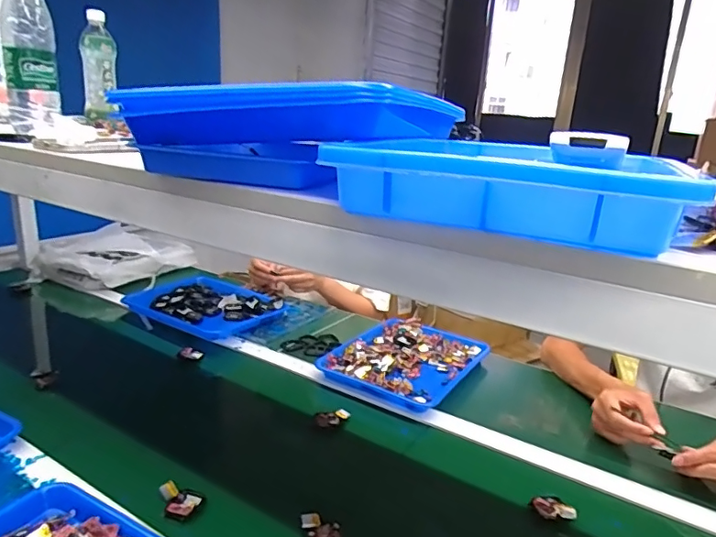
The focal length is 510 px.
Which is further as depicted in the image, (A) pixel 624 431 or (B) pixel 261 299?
(B) pixel 261 299

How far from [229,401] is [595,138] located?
2.068 meters

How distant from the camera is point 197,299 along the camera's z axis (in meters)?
1.175

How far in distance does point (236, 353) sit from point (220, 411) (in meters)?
1.264

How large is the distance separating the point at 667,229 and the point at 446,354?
0.794 metres

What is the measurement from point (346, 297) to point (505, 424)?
550 mm

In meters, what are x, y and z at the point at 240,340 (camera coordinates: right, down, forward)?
(-0.238, 0.146, 1.045)

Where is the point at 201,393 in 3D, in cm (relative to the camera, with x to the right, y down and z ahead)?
(-58.4, 46.7, 192.0)

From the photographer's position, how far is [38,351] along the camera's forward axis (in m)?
1.407

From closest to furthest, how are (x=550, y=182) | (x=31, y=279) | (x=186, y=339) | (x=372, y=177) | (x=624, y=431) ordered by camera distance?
(x=550, y=182), (x=372, y=177), (x=624, y=431), (x=186, y=339), (x=31, y=279)

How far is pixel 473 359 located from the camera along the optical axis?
39.80 inches

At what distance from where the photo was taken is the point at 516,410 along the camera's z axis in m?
0.881

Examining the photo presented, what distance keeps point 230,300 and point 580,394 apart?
0.756 meters

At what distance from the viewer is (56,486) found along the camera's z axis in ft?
1.949

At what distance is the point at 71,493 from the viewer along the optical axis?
1.941ft

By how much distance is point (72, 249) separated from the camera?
1.326m

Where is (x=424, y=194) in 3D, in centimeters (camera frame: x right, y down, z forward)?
(4.1, -4.5, 31.0)

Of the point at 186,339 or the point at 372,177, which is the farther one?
the point at 186,339

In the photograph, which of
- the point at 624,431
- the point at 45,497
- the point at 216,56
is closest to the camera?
the point at 45,497

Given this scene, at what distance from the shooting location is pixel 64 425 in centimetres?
86.9

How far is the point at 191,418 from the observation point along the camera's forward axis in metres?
1.945

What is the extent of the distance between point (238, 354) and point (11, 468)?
1.352 ft
